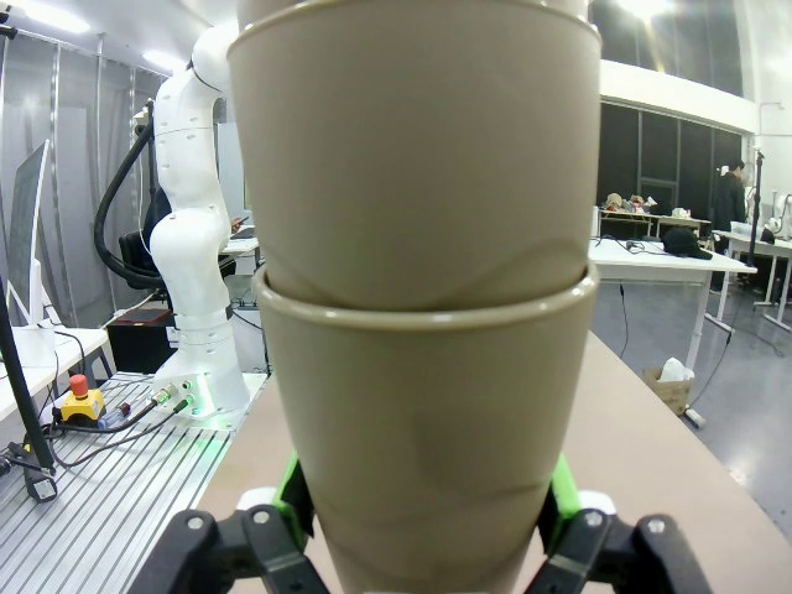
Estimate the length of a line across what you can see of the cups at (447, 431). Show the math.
Actual size ≈ 6.0 cm
Edge pixels: (289, 431), (563, 432)
Size in pixels = √((563 - 289)² + (432 - 431)²) = 274 px
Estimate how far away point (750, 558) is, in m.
0.27
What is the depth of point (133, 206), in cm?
378.7
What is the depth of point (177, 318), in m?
0.75
